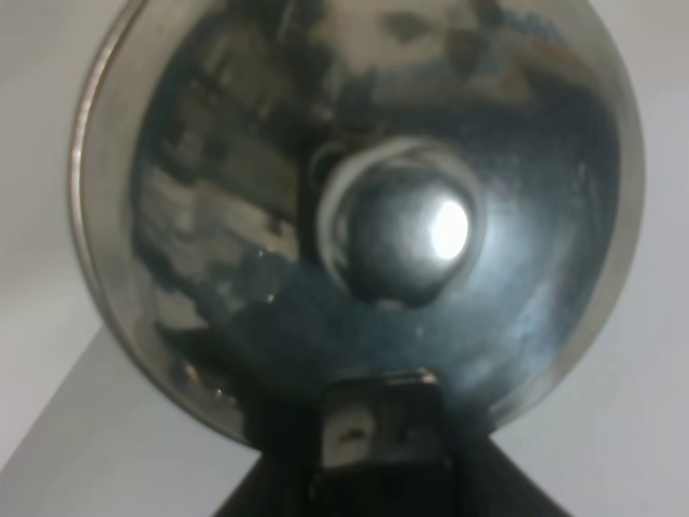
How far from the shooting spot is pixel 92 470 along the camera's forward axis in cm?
32.8

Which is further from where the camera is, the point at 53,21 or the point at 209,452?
the point at 209,452

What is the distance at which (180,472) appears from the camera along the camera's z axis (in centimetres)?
32.3

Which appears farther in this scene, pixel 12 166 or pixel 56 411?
pixel 56 411

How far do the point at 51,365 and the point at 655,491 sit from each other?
30.9cm

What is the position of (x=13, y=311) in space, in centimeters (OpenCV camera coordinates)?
(-12.4, 1.9, 24.6)

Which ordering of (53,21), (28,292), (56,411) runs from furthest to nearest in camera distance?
1. (56,411)
2. (28,292)
3. (53,21)

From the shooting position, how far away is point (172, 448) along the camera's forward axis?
324 mm

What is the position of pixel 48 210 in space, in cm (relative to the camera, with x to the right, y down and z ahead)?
(-10.3, -1.7, 22.9)

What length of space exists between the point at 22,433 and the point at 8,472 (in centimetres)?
3.6

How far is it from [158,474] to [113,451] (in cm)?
2.5

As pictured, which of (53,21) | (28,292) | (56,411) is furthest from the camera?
(56,411)

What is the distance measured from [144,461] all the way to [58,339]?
0.081 metres

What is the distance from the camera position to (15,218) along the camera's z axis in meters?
0.218

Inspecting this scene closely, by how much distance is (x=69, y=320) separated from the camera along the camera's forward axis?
0.280 m

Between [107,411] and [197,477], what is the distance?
55 mm

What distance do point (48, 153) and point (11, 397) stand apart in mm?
124

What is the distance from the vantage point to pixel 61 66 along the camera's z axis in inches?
7.72

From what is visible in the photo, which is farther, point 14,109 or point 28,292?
point 28,292

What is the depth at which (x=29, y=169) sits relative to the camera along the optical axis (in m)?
0.210

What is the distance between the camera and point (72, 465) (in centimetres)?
32.8

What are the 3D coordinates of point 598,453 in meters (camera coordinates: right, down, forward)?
(0.132, 0.102, 0.350)

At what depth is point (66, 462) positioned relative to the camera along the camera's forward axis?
328mm
